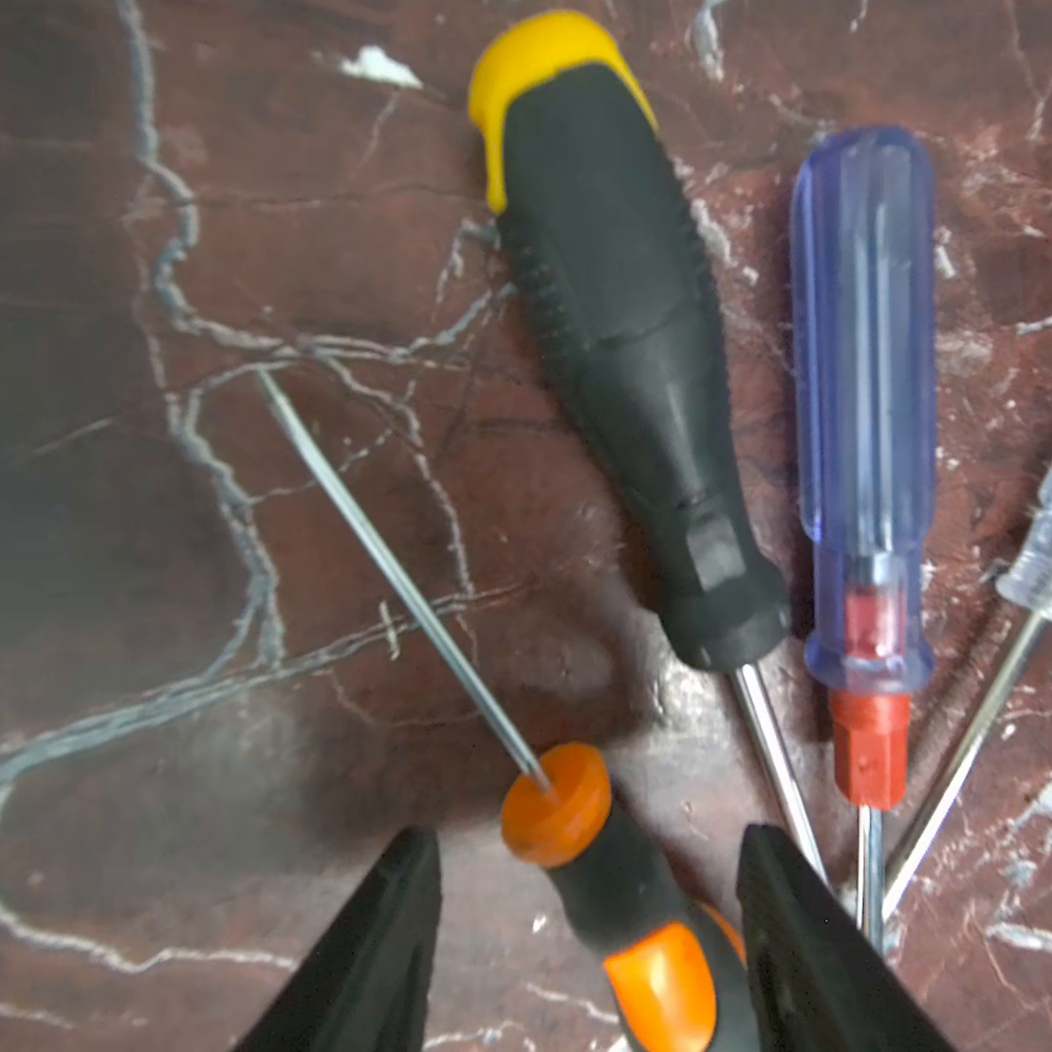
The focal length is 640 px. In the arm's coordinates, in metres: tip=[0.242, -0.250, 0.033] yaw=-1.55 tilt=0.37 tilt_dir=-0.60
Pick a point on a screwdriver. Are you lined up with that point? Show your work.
Screwdriver: pixel (585, 198)
Spot straight below the gripper: (580, 827)
Offset right in the picture ≈ -0.001 m
Offset up in the picture ≈ 0.085 m
Picture right, in the arm's axes = (cos(yaw), sin(yaw)) = (cos(-1.55), sin(-1.55)) = (0.021, -1.000)
Picture up, in the arm's axes = (-sin(yaw), cos(yaw)) = (1.000, 0.021)
Move = offset right * picture right + offset up * picture up = -0.001 * (0.021, -1.000) + 0.085 * (1.000, 0.021) = (0.085, 0.003) m
Target = tip + move = (0.242, -0.250) + (0.085, 0.003) = (0.327, -0.247) m
Distance to move = sqrt(0.085^2 + 0.003^2) = 0.085 m
Lined up (within 0.02 m)? 0.085 >= 0.02, so no
